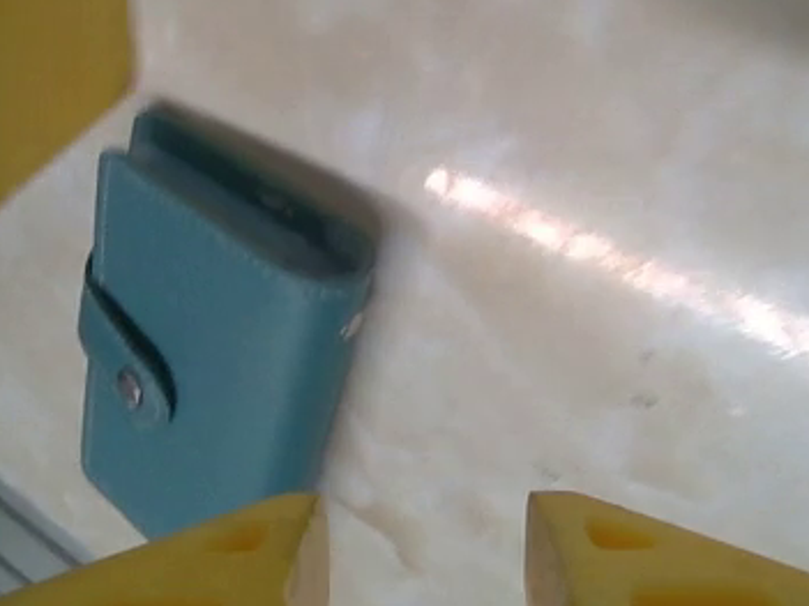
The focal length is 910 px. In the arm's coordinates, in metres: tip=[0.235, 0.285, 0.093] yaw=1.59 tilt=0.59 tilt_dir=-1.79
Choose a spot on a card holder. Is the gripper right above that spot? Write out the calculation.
Card holder: pixel (224, 279)
Going straight down, the gripper lands at: (682, 268)
Offset right in the image ≈ -0.090 m
Offset up in the image ≈ -0.015 m
Image right, in the arm's axes = (cos(yaw), sin(yaw)) = (cos(1.59), sin(1.59)) = (-0.019, 1.000)
Image up, in the arm's axes = (-sin(yaw), cos(yaw)) = (-1.000, -0.019)
Move = offset right × image right + offset up × image up = -0.090 × (-0.019, 1.000) + (-0.015) × (-1.000, -0.019) = (0.017, -0.090) m
New position = tip + move = (0.235, 0.285) + (0.017, -0.090) = (0.252, 0.195) m
Distance to move = √(0.017² + (-0.090)²) = 0.092 m
Lined up (within 0.02 m)? 0.092 ≥ 0.02, so no
